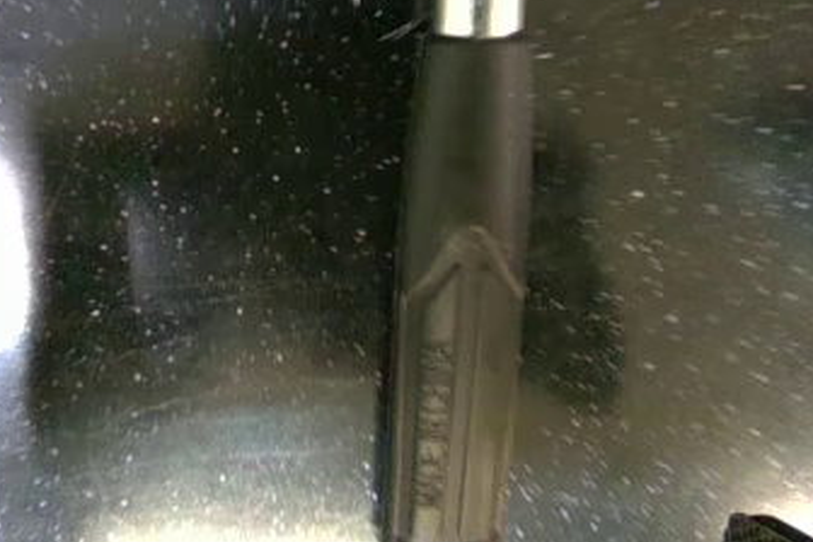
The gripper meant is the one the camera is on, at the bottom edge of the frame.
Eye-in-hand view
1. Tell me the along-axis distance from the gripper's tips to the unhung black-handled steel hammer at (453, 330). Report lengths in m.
Approx. 0.010 m.
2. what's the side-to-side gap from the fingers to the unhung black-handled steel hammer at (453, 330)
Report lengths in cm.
About 1.2 cm right, I think.
